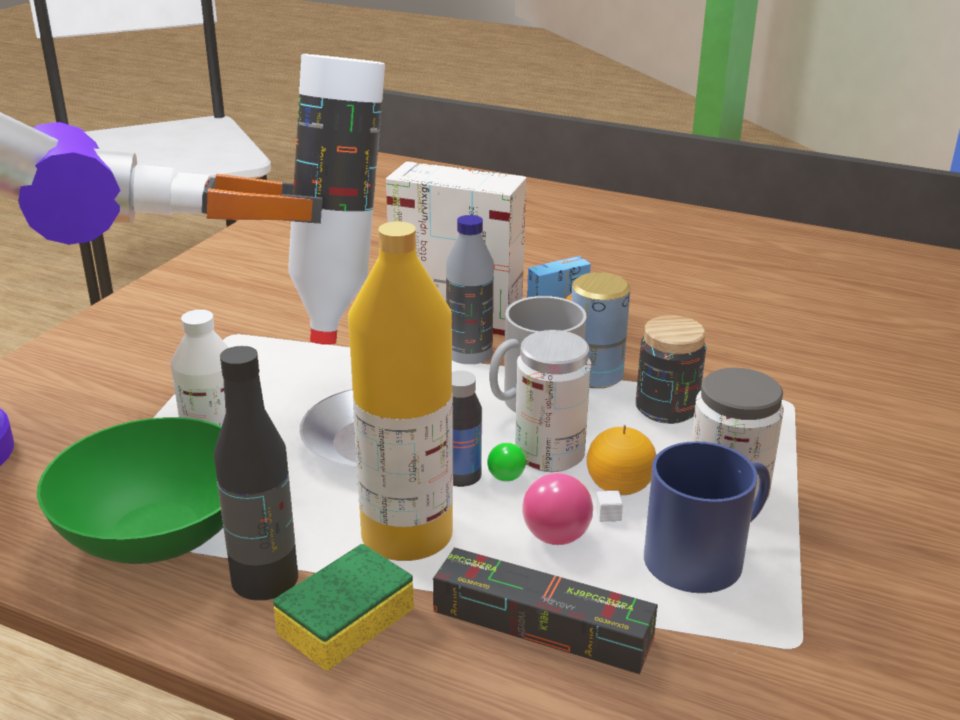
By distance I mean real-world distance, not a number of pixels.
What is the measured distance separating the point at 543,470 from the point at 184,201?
461mm

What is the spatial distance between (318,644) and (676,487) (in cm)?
36.0

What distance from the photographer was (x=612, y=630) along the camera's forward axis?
0.880 m

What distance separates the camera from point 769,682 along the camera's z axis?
885mm

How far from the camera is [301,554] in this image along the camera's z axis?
1018 mm

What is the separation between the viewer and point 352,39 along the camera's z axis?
17.851 feet

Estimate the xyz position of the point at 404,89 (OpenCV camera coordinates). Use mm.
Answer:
(-322, -1153, 4685)

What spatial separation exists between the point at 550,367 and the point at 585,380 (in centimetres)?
4.4

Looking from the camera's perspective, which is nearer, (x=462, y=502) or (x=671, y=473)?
(x=671, y=473)

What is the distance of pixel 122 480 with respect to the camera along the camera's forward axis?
3.549 feet

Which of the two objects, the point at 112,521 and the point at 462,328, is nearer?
the point at 112,521

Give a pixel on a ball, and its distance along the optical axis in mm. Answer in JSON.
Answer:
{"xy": [557, 509], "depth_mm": 993}

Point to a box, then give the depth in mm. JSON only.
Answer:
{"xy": [546, 609], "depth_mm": 899}

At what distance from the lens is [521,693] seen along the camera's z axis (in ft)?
2.865

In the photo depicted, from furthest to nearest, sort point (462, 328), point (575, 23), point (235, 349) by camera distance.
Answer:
1. point (575, 23)
2. point (462, 328)
3. point (235, 349)

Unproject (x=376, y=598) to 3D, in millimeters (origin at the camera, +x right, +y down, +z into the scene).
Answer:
(-86, 198, 911)

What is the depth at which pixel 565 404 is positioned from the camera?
108.8 centimetres

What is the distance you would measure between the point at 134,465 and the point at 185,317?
0.156 metres

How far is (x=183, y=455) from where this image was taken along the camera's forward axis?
109.8 cm
